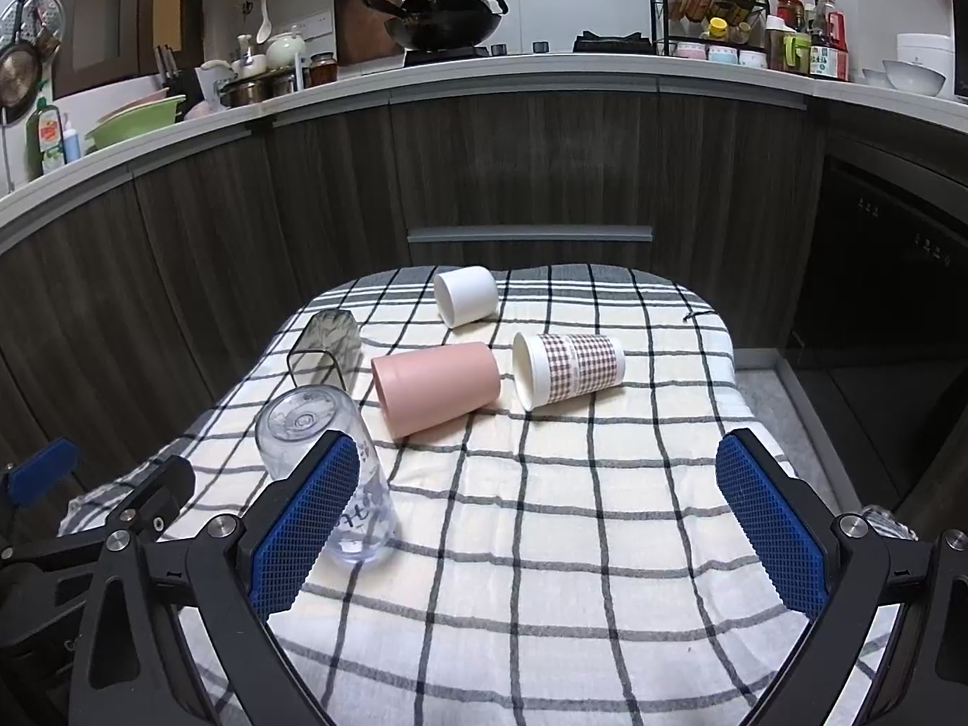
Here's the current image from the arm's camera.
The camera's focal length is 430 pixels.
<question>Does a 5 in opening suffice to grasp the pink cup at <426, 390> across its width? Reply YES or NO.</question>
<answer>YES</answer>
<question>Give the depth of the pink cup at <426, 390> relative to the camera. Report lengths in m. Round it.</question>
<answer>0.34 m from the camera.</answer>
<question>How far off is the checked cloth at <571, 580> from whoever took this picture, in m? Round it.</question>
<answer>It's about 0.24 m away.</answer>
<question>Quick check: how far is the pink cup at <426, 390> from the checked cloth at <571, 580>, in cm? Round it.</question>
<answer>It comes to 19 cm.</answer>
